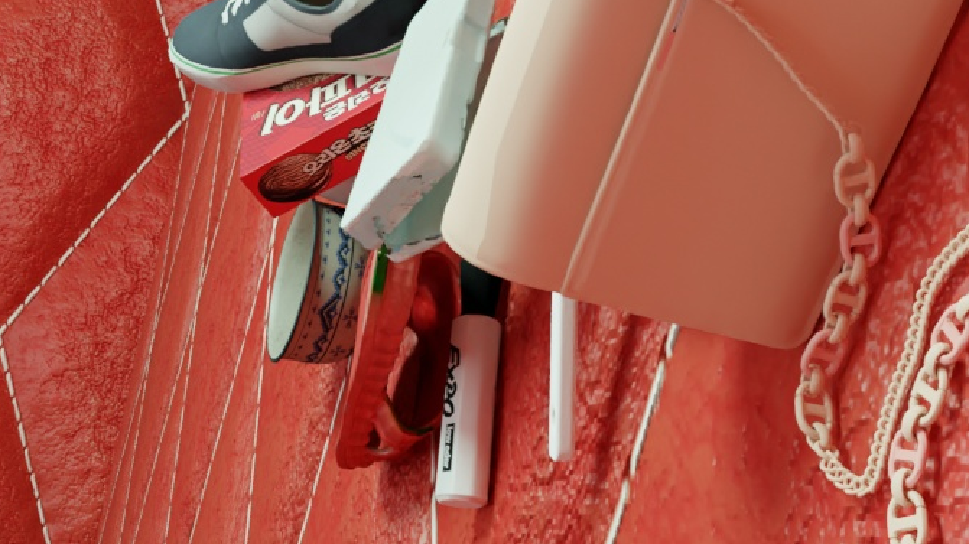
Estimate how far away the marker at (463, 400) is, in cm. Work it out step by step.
Opposite edges: (482, 270), (460, 507)
Real size across the view ≈ 11.6 cm
Size in pixels = √((482 - 460)² + (507 - 270)²) = 238 px
Focal length ≈ 1330 px
Depth = focal length × real size / size in pixels = 1330 × 11.6 / 238 = 64.8 cm
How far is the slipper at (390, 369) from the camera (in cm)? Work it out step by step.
Opposite edges: (420, 254), (382, 461)
Real size across the view ≈ 11.1 cm
Size in pixels = √((420 - 382)² + (461 - 254)²) = 210 px
Depth = focal length × real size / size in pixels = 1330 × 11.1 / 210 = 70.3 cm
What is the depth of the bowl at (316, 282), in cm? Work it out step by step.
Opposite edges: (324, 204), (301, 362)
Real size across the view ≈ 10.9 cm
Size in pixels = √((324 - 301)² + (362 - 204)²) = 160 px
Depth = focal length × real size / size in pixels = 1330 × 10.9 / 160 = 90.6 cm
